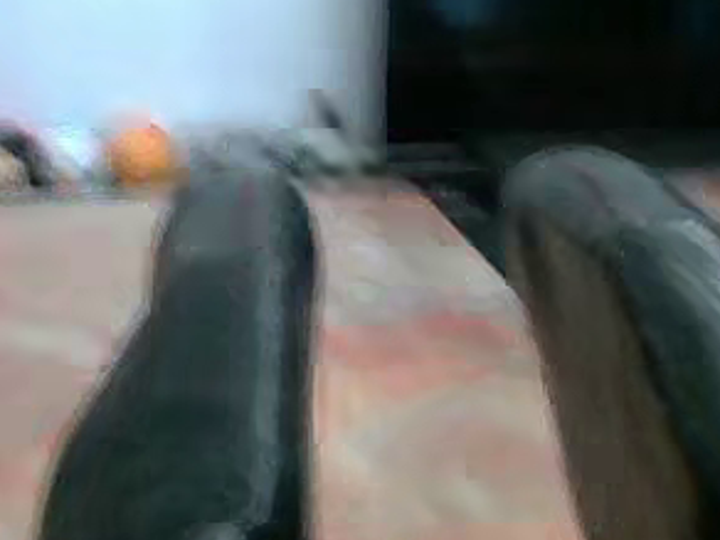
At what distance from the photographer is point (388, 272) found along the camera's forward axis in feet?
2.486

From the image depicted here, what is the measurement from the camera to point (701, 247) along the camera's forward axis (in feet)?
0.244

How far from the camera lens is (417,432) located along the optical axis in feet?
1.681

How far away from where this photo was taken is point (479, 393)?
55.9cm

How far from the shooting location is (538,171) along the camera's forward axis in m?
0.101

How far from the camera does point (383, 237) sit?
0.841 metres

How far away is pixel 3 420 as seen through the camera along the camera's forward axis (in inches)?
19.70
